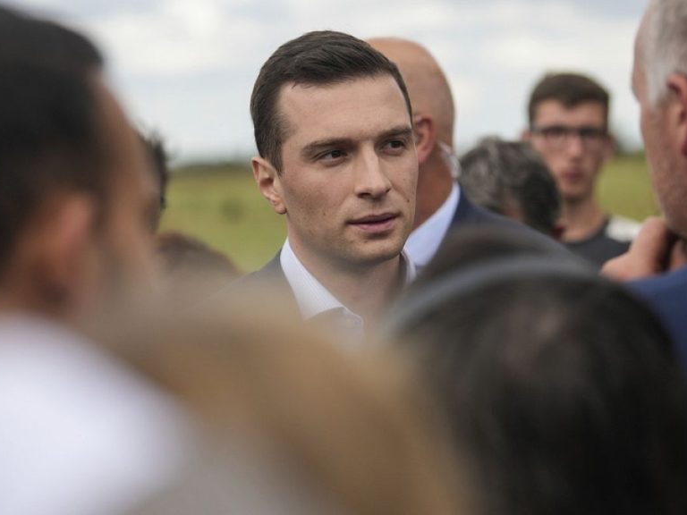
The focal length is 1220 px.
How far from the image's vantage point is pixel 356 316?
155 inches

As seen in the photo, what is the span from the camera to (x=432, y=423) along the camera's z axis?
1.43 meters

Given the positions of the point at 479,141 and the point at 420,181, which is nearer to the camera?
the point at 420,181

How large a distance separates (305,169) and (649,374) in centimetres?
247

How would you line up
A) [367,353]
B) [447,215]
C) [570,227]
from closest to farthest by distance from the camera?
[367,353] → [447,215] → [570,227]

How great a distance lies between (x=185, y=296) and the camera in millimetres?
1212

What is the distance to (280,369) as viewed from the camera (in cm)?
101

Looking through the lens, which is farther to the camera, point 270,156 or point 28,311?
point 270,156

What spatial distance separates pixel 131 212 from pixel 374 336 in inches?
19.4

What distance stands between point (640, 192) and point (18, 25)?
8.63 meters

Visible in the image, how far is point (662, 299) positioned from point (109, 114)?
1239 mm

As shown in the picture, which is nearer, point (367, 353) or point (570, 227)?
point (367, 353)

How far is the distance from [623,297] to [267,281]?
2243 mm

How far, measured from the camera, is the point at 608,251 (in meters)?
6.77

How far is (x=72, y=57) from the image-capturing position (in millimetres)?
1287

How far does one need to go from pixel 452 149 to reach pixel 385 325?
388 centimetres

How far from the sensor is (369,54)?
411 cm

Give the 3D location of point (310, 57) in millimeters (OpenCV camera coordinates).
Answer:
(-109, -665, 4062)

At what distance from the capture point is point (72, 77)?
49.9 inches

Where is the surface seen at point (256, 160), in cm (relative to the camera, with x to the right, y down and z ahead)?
(-30, -34, 425)

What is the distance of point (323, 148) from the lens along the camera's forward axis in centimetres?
402

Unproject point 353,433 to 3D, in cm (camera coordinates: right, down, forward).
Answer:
(1, 15, 101)

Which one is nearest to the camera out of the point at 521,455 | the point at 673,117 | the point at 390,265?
the point at 521,455
